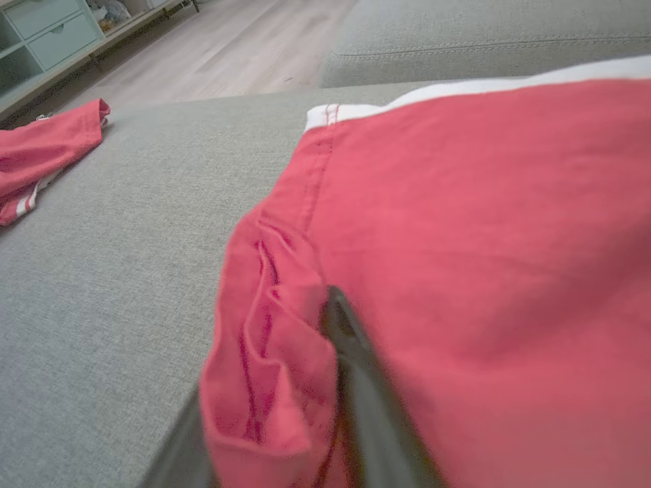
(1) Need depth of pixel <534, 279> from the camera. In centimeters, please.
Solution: 9.4 cm
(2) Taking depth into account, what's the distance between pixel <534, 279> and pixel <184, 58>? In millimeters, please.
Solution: 2147 mm
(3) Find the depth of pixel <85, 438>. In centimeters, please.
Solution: 12.0 cm
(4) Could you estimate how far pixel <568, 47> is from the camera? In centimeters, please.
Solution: 38.5 cm
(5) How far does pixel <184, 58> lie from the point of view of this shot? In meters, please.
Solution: 1.802 m
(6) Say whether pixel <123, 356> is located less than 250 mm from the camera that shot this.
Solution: yep
